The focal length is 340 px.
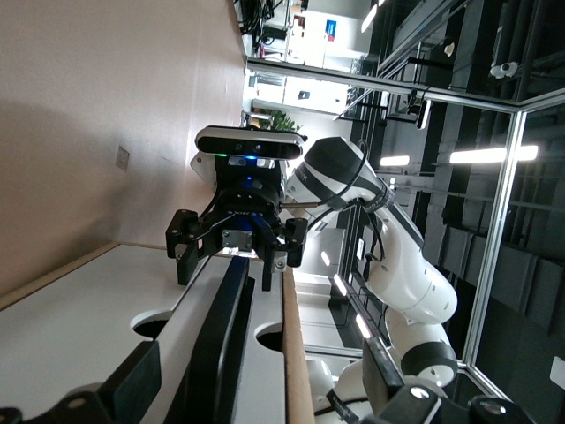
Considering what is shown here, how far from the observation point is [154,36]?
17.04 inches

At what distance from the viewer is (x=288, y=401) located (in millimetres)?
176

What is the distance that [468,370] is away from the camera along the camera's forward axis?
5.231 ft

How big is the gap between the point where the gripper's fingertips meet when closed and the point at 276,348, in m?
0.082

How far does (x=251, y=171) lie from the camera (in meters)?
0.361

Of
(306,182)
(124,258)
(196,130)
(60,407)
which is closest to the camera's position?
(60,407)

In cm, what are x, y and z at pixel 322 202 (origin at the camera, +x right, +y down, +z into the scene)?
(5.7, -2.0, 52.7)

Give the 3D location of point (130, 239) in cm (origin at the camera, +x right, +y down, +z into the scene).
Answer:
(-20.4, 3.1, 44.7)

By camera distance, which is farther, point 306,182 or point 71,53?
point 306,182

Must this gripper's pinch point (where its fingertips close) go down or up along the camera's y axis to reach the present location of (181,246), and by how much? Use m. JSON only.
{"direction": "up", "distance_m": 0.033}

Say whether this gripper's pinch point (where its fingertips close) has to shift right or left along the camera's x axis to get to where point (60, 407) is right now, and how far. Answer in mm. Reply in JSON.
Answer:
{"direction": "left", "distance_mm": 57}

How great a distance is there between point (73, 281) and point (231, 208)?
153 mm

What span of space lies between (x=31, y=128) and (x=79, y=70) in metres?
0.078

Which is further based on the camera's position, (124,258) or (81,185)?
(124,258)

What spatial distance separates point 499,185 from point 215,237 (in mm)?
1612

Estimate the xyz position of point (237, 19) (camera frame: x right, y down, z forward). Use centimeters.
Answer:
(-14.8, -60.1, 104.2)

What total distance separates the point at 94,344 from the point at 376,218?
48.2cm

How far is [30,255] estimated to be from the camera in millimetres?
258

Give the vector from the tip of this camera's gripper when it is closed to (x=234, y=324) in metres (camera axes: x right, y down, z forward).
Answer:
(-0.024, 0.011, 0.065)

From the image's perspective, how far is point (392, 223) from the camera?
573mm

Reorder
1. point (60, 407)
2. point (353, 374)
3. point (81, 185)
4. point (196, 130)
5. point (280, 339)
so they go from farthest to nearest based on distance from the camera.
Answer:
point (353, 374)
point (196, 130)
point (81, 185)
point (280, 339)
point (60, 407)

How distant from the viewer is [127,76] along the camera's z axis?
375 mm

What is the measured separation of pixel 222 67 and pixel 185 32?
35.1cm

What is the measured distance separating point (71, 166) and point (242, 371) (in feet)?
0.762

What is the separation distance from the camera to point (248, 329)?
0.238 metres

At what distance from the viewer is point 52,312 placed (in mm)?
230
